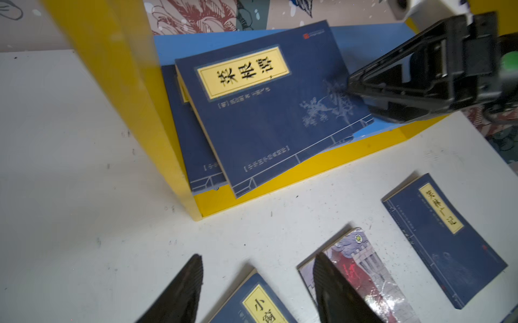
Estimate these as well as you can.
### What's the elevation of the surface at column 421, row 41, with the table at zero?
approximately 9.4 inches

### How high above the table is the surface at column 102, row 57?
approximately 10.6 inches

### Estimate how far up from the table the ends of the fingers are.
approximately 8.0 inches

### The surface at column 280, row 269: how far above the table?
approximately 0.0 inches

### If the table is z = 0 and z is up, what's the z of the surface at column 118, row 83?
approximately 10.3 inches

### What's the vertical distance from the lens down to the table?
approximately 12.2 inches

